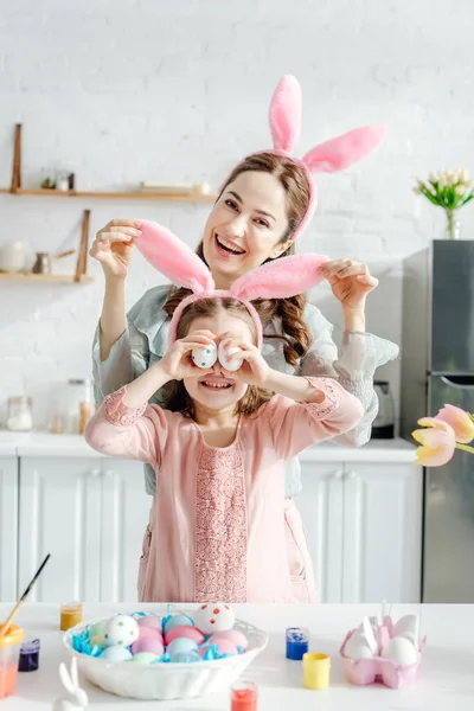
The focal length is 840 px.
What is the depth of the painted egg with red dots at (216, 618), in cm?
114.7
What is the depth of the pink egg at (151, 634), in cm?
111.1
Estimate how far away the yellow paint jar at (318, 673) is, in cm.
106.3
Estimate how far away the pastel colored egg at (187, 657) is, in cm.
103.0
